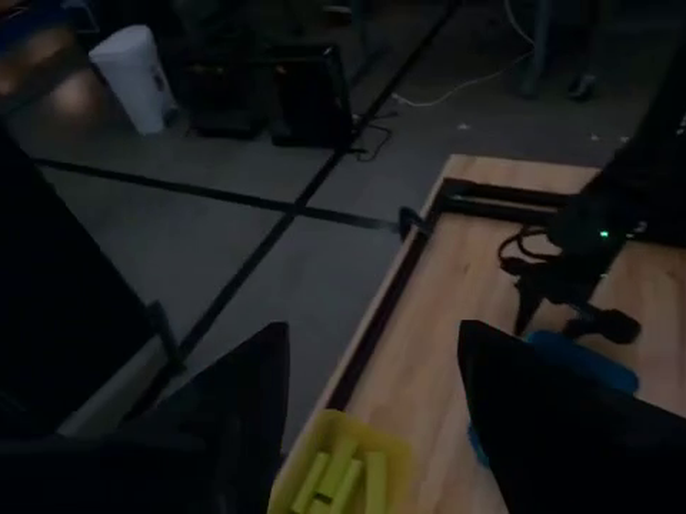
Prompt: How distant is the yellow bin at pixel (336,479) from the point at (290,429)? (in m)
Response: 1.05m

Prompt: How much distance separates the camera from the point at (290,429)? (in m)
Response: 1.55m

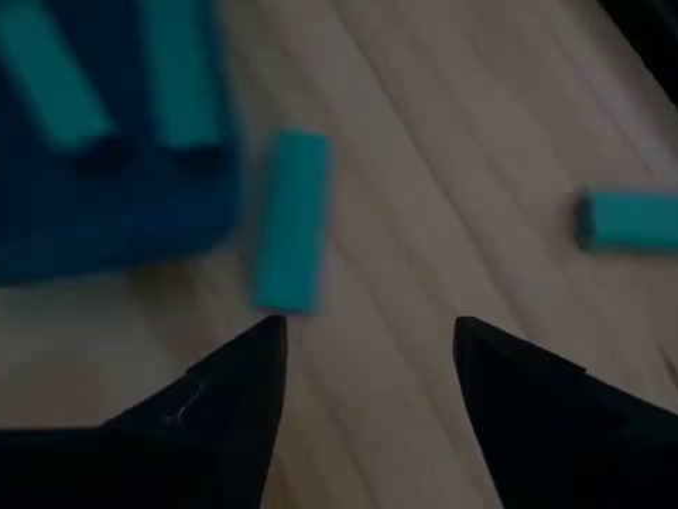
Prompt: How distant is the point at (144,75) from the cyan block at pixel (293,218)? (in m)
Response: 0.10m

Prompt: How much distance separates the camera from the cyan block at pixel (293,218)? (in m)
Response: 0.19m

